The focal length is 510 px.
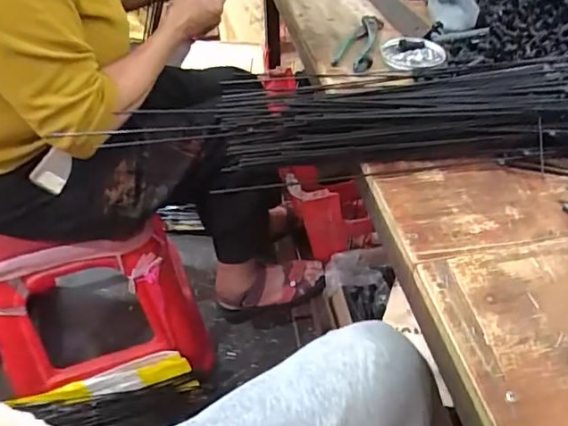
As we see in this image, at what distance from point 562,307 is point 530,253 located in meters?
0.061

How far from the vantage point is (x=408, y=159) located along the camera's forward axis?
0.552 metres

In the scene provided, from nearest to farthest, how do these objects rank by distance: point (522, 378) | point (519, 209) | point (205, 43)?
point (522, 378)
point (519, 209)
point (205, 43)

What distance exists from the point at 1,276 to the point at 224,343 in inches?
21.88

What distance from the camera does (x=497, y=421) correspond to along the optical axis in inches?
13.74

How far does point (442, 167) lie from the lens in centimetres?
54.2

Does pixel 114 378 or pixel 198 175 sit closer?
pixel 198 175

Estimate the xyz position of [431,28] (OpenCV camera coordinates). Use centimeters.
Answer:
(22.2, -27.7, 74.8)

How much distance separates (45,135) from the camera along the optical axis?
66.6 centimetres

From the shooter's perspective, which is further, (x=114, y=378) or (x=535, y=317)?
(x=114, y=378)

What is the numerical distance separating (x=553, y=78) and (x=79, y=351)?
3.879 feet

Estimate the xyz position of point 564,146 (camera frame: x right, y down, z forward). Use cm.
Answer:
(30.7, -7.3, 53.8)

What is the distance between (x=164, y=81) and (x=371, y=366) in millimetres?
693

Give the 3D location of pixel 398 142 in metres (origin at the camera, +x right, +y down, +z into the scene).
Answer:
(0.124, -0.076, 0.542)

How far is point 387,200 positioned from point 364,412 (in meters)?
0.201

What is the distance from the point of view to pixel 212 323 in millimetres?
1277

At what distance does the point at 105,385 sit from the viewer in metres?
1.045

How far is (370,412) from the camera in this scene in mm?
413

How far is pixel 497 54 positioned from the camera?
695 millimetres

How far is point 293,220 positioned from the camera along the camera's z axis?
1.143 m

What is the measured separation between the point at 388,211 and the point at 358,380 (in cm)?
16.5

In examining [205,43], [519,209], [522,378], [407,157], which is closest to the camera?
[522,378]
